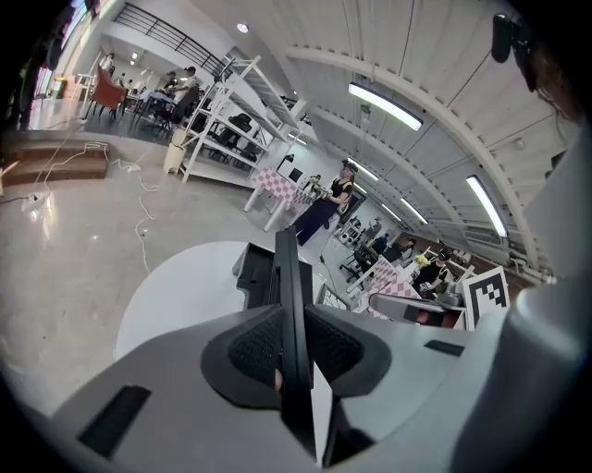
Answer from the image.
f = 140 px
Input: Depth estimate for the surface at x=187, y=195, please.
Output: 145.1 centimeters
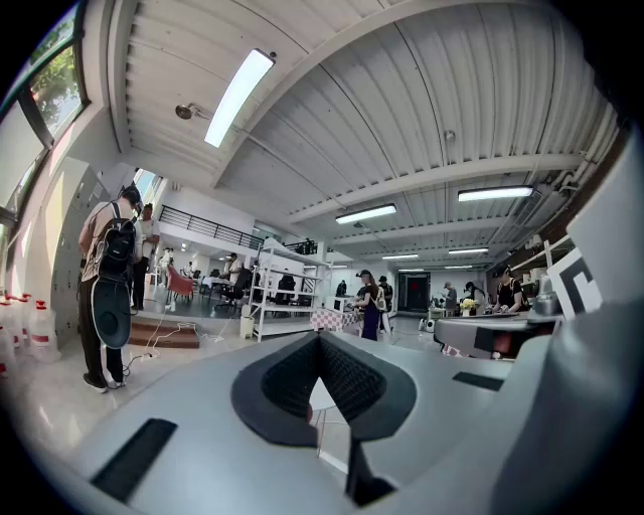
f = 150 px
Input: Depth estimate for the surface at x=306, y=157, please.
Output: 191.0 centimeters
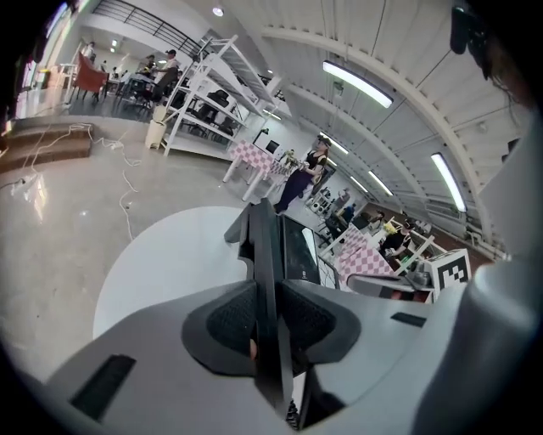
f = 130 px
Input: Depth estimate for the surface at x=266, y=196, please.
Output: 261.3 centimeters
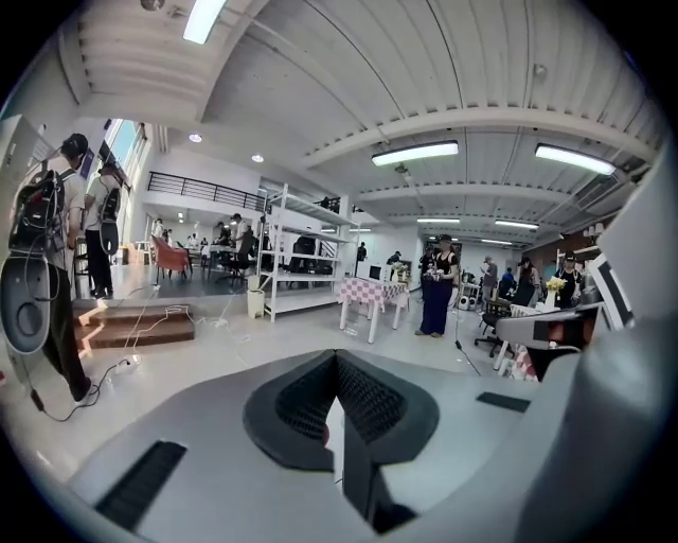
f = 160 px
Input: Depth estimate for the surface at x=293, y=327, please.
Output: 213.6 centimeters
